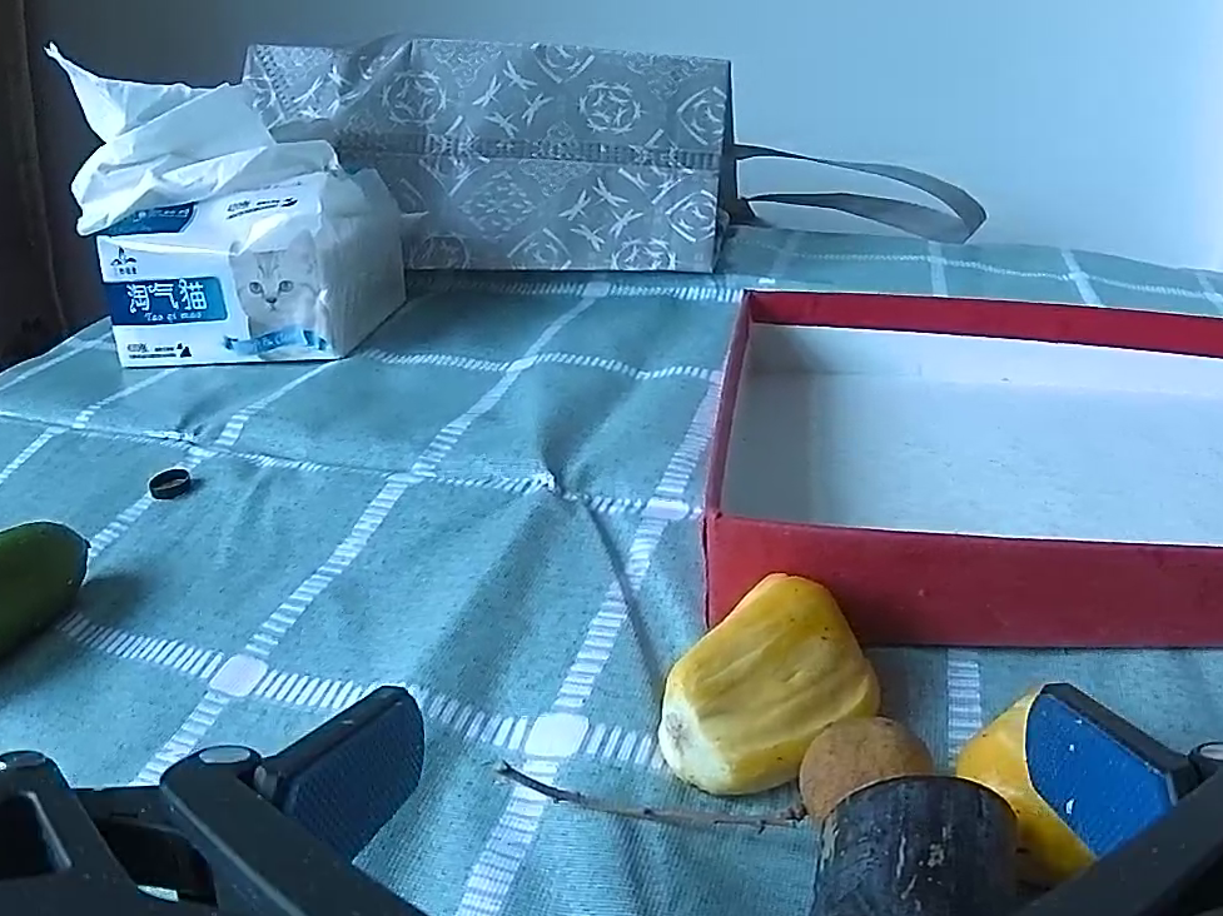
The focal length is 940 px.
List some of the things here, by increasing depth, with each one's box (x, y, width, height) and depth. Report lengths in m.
yellow jackfruit piece: [955, 687, 139, 199], 0.153 m
small brown round fruit: [799, 717, 137, 105], 0.168 m
yellow jackfruit piece: [658, 573, 221, 223], 0.183 m
white tissue pack: [49, 45, 357, 322], 0.364 m
gray patterned gift bag: [245, 35, 740, 237], 0.480 m

